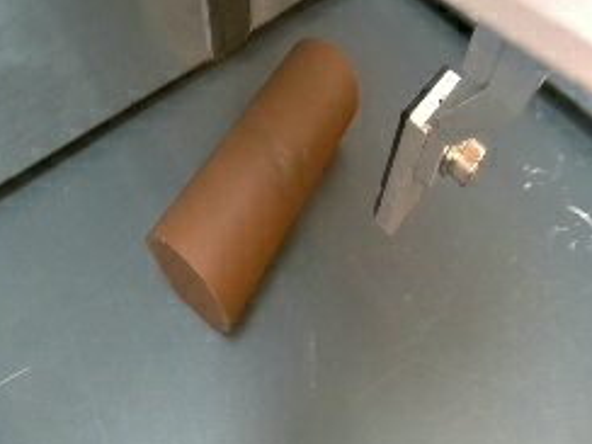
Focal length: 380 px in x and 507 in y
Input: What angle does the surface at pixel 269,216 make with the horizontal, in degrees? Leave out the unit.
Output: 56
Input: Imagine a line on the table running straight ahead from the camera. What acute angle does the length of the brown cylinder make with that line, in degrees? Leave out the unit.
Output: 31
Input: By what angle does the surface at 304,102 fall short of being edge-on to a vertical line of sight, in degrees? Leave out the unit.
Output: 74
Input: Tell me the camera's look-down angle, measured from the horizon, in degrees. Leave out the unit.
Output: 58
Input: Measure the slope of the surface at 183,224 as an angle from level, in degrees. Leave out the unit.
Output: 8
